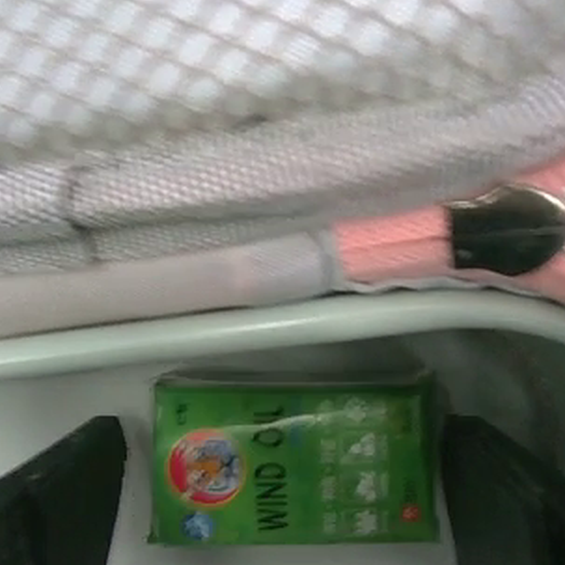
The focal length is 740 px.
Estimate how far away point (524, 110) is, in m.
0.068
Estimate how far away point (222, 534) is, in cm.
13.7
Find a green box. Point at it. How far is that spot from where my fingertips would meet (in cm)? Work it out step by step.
Where the fingertips would meet: at (283, 429), depth ~ 14.9 cm
Green box: at (299, 461), depth ~ 13.5 cm
Forward = object depth - fingertip depth = 13.5 - 14.9 = -1.4 cm
Right of the fingertips ~ 0.4 cm
Down from the fingertips ~ 0.4 cm
Straight-line distance = sqrt(forward**2 + right**2 + down**2) = sqrt((-1.4)**2 + 0.4**2 + 0.4**2) = 1.5 cm
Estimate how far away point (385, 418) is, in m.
0.134
